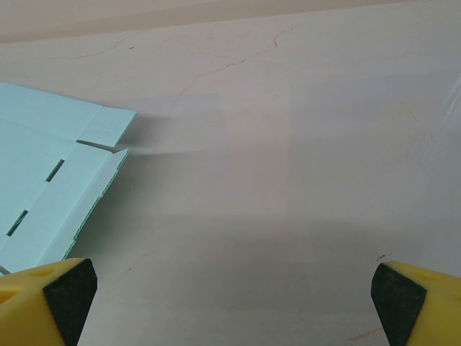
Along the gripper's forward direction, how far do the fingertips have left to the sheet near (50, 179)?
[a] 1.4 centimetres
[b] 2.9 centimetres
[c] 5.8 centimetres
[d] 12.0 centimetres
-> [d]
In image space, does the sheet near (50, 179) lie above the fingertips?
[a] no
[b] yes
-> [b]
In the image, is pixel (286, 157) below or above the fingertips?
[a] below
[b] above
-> [b]
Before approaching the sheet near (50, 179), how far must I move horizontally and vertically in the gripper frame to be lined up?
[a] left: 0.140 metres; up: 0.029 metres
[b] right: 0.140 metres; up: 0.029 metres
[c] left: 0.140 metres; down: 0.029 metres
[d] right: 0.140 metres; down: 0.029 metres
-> [c]
